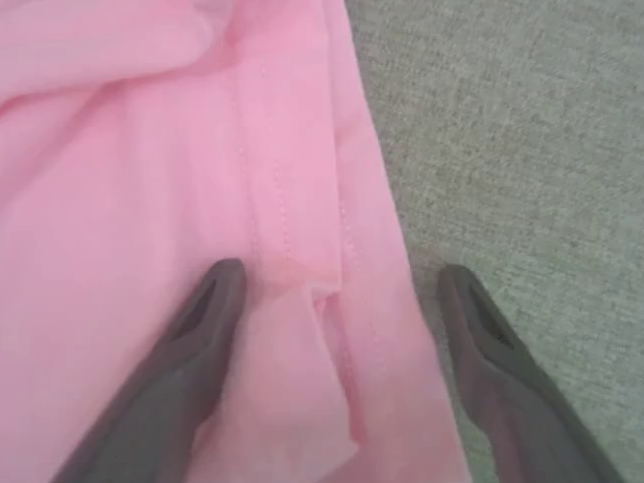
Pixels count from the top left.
- How far is the spot at pixel 58,241 to the spot at pixel 89,306 in inches? Just the number.
= 0.7
- How far off is the spot at pixel 122,33 from the spot at pixel 307,209 in inches? Just the number.
= 2.3
- Guess how far the spot at pixel 89,306 is from the lens. (Unit: inches) Just the number.
= 4.2
- Not the pixel distance, the real one: how far is the spot at pixel 426,94 from the spot at pixel 576,231 in inches? Just the number.
= 1.9
